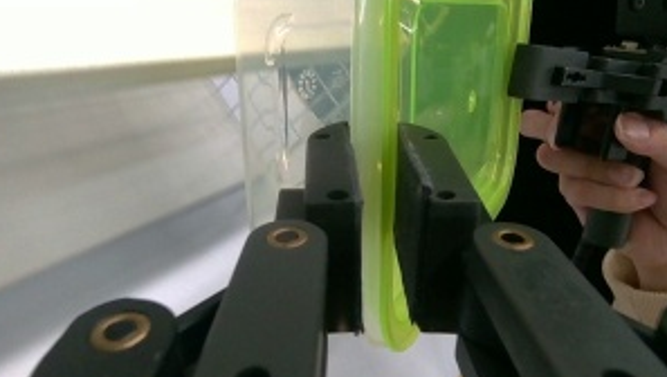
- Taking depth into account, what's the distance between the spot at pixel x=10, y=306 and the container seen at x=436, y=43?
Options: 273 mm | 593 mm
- 273 mm
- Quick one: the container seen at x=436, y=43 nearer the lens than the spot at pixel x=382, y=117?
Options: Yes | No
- No
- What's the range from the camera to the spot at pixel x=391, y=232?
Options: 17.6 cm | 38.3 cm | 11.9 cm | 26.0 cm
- 11.9 cm
